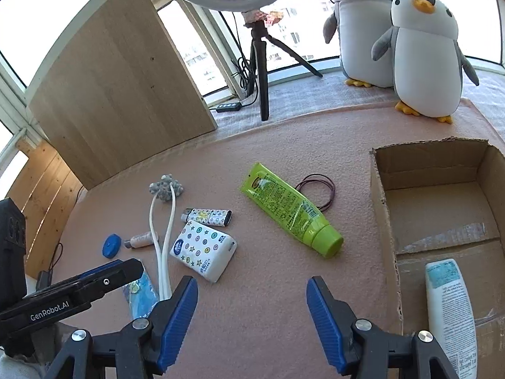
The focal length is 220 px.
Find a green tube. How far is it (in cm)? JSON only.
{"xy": [281, 200], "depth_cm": 25.3}
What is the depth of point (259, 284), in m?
0.231
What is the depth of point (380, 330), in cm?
6.8
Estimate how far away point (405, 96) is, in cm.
24.3
